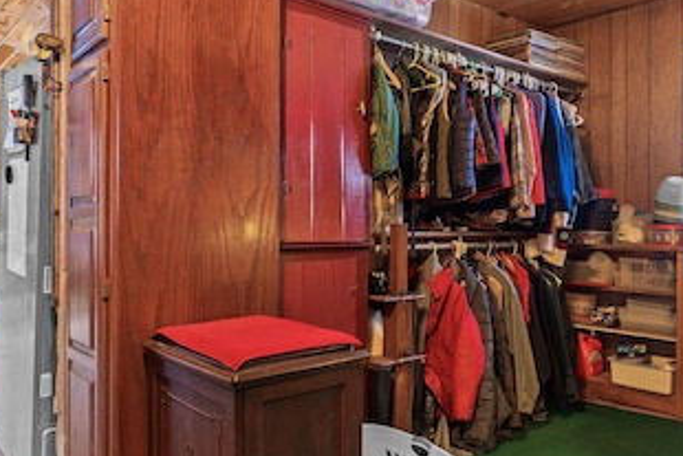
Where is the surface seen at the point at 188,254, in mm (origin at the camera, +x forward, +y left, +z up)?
(2058, 494, -89)

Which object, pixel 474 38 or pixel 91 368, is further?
pixel 474 38

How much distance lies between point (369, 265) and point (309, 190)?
439 mm

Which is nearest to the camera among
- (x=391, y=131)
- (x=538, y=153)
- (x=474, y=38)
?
(x=391, y=131)

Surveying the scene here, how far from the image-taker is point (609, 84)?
3.94m

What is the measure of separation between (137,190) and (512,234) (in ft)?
7.42

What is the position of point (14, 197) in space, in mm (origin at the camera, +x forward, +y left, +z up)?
(2736, 1380, 128)

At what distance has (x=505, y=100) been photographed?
3.19 metres

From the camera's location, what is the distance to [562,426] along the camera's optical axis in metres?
3.16

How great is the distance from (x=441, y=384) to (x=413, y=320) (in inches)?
14.2

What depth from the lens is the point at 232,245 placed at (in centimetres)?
215

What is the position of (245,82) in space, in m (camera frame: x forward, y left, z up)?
(2.18, 0.32, 0.50)

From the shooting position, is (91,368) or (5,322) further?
(5,322)

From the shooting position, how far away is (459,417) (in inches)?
109

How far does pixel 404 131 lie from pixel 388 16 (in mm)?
508

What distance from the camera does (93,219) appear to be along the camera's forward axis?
2039 millimetres

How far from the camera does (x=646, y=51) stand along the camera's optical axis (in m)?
3.76

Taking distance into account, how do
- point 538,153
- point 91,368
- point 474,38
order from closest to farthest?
point 91,368 → point 538,153 → point 474,38

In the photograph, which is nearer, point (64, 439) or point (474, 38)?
point (64, 439)

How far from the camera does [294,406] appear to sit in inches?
64.3

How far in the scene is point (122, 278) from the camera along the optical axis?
6.36 feet

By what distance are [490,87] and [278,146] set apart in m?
1.40

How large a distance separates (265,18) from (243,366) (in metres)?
1.30
